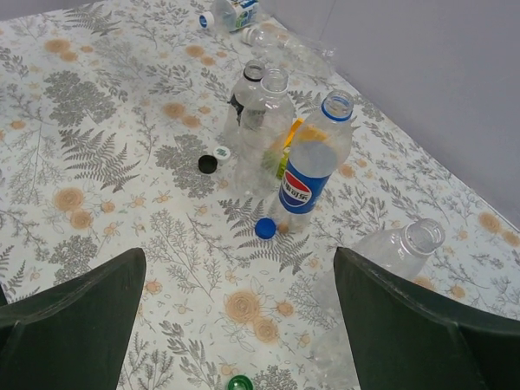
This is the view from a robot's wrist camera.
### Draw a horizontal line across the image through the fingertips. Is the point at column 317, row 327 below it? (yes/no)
yes

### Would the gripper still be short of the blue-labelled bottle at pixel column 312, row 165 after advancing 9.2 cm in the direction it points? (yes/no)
yes

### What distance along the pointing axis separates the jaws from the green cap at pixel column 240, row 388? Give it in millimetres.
roughly 13 mm

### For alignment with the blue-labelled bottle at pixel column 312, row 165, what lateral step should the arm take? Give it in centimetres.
right: 7.6 cm

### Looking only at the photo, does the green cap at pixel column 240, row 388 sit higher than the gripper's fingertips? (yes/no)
no

